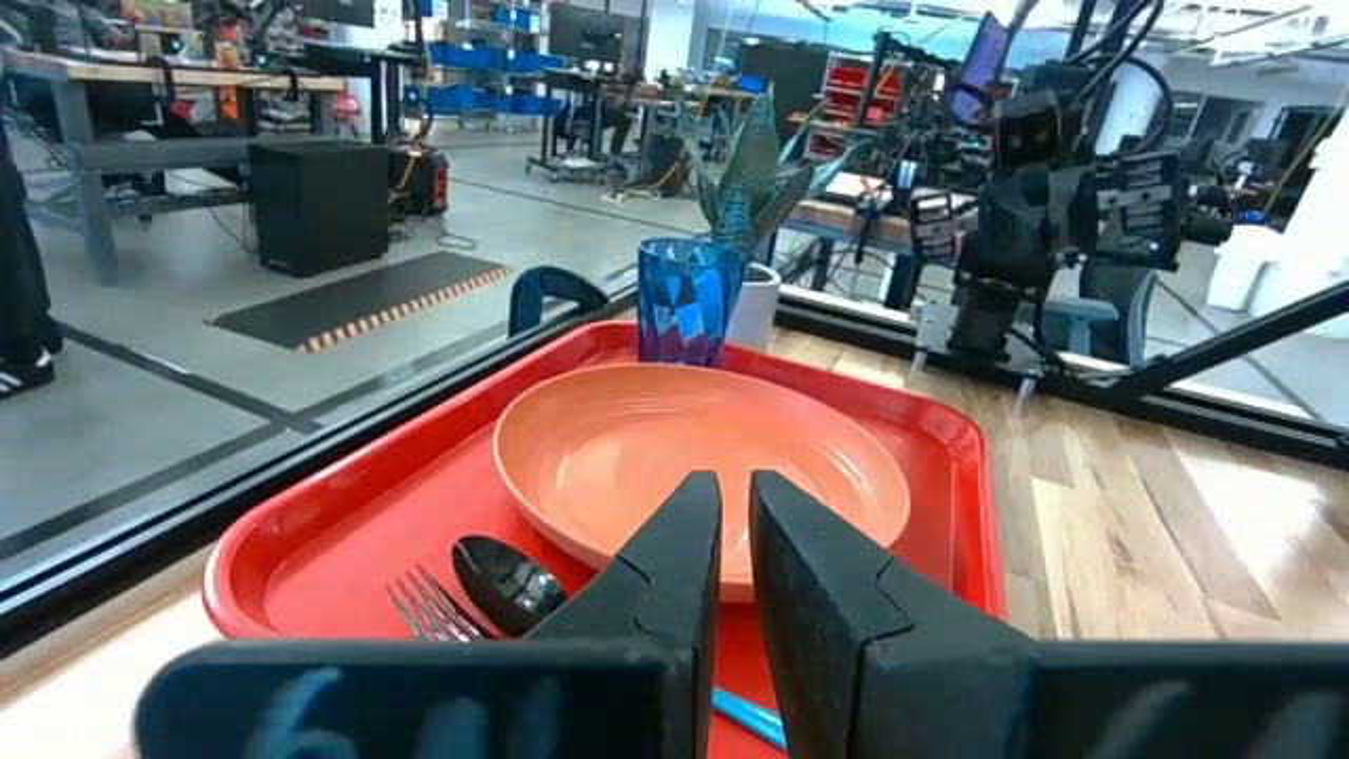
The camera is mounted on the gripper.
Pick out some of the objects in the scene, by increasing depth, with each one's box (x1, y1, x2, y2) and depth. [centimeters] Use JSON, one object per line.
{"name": "blue utensil handle", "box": [712, 687, 786, 751], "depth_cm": 28.1}
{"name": "black spoon", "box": [451, 536, 786, 751], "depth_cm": 29.7}
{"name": "silver fork", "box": [386, 563, 487, 643], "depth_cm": 31.5}
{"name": "red tray", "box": [204, 323, 1005, 757], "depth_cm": 33.3}
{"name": "orange plate", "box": [493, 365, 911, 603], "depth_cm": 44.2}
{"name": "wooden workbench", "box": [0, 331, 1349, 757], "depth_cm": 47.2}
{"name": "blue plastic cup", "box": [639, 238, 746, 367], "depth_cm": 52.4}
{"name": "green potted plant", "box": [681, 91, 868, 350], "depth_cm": 62.1}
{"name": "blue chair", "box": [508, 266, 609, 337], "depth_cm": 69.6}
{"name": "blue chair", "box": [1043, 264, 1157, 367], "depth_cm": 183.1}
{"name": "wooden workbench", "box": [0, 48, 346, 283], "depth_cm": 291.4}
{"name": "black speaker box", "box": [249, 139, 390, 276], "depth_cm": 337.0}
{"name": "blue storage bin", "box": [443, 44, 500, 70], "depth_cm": 489.6}
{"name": "blue storage bin", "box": [428, 84, 474, 114], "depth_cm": 489.9}
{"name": "blue storage bin", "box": [504, 51, 565, 74], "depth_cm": 504.5}
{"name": "blue storage bin", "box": [512, 95, 563, 116], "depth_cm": 529.9}

